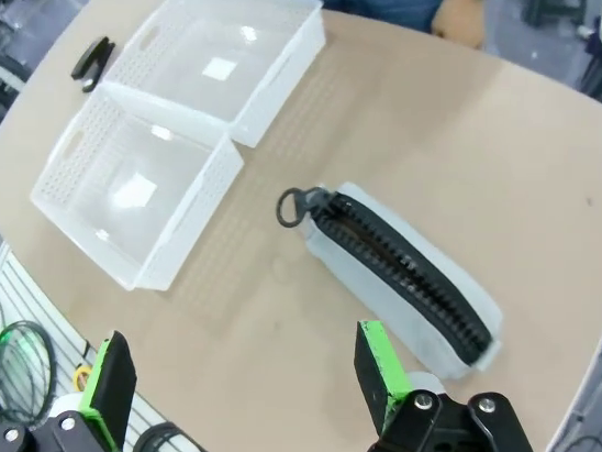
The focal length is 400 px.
Given the spot at (x=568, y=395) and the spot at (x=251, y=378), the farther one from the lens is the spot at (x=251, y=378).
Given the spot at (x=557, y=129) and the spot at (x=461, y=87), the farther one from the lens is the spot at (x=461, y=87).
Seen from the camera, the spot at (x=282, y=355) lies at a depth of 42.9 centimeters.
Taking depth into account, the spot at (x=461, y=87) and the spot at (x=251, y=378) are 44.2 centimeters apart.
The spot at (x=475, y=231) sits 41.8 centimeters from the camera.
Along the camera's viewing axis, the spot at (x=324, y=398) is 39.7 centimeters out.
As the crow flies, the spot at (x=282, y=355) to the spot at (x=568, y=395) is 31.0 centimeters.
